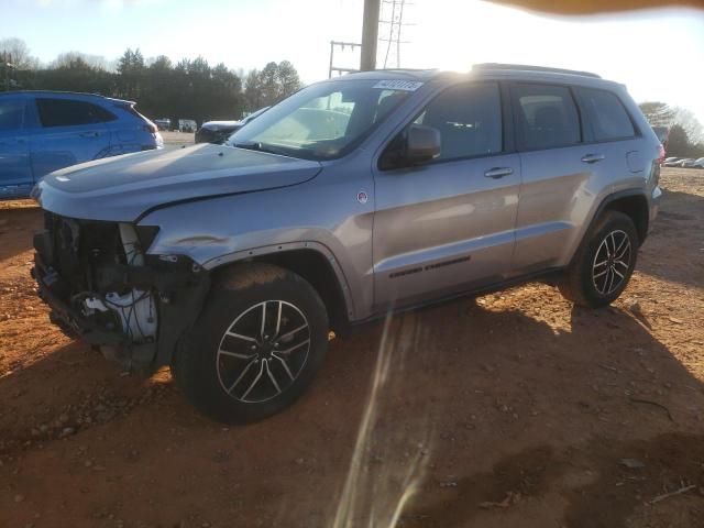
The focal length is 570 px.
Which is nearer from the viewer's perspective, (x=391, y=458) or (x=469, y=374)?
(x=391, y=458)

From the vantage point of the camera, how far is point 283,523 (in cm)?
243

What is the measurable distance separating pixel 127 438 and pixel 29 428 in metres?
0.54

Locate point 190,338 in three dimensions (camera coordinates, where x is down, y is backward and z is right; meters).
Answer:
(0.36, -2.77, -0.78)

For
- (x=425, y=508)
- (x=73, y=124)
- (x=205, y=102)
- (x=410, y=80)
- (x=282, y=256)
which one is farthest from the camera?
(x=205, y=102)

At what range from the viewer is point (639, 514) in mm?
2559

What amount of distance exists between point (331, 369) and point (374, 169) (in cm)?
136

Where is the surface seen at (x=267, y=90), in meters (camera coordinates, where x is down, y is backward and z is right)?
(-21.58, -71.44, -10.48)

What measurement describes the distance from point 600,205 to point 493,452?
2.45m

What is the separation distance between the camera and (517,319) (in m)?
4.73

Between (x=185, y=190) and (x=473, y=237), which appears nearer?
(x=185, y=190)

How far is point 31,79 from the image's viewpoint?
189 ft

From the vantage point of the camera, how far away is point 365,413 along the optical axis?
3277 millimetres

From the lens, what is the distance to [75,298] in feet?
9.50

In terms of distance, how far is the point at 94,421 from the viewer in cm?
311

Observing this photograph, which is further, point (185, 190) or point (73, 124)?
point (73, 124)

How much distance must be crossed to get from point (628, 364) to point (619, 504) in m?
1.64

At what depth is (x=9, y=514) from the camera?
95.2 inches

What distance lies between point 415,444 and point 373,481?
0.38 meters

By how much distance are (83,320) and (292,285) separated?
1043 millimetres

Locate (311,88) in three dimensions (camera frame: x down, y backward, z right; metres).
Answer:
(-1.35, -4.40, -0.31)

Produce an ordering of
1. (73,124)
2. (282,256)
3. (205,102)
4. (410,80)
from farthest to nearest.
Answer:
(205,102)
(73,124)
(410,80)
(282,256)

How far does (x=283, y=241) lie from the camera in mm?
2926
